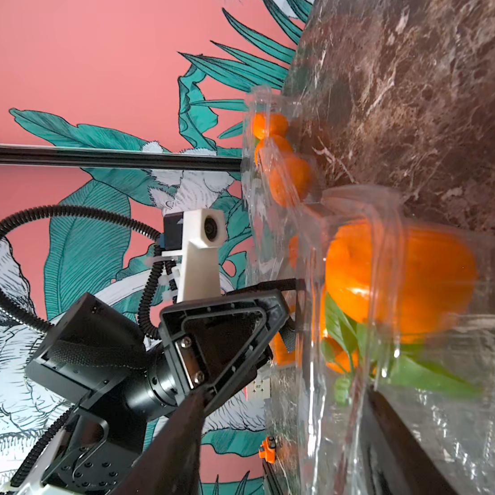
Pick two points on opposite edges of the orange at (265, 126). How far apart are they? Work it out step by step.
Real size ≈ 5.9 cm
Opposite edges: (251, 126), (288, 126)
Size in the image = 288 − 251 = 37 px
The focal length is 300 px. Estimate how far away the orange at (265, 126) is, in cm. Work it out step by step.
Depth = focal length × real size ÷ size in the image = 300 × 5.9 ÷ 37 = 47.8 cm
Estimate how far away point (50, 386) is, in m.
0.212
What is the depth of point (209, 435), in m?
0.765
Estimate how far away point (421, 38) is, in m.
0.208
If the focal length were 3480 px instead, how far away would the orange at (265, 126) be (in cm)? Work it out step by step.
Depth = focal length × real size ÷ size in the image = 3480 × 5.9 ÷ 37 = 554.9 cm
